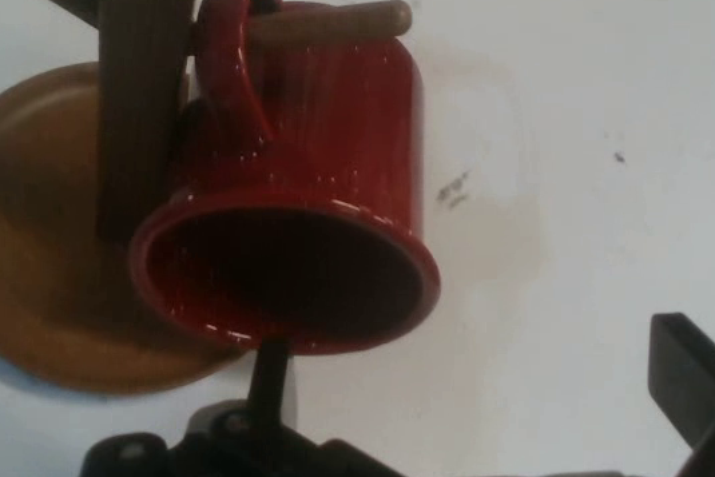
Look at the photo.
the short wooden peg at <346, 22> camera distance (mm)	214
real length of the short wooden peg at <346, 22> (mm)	45
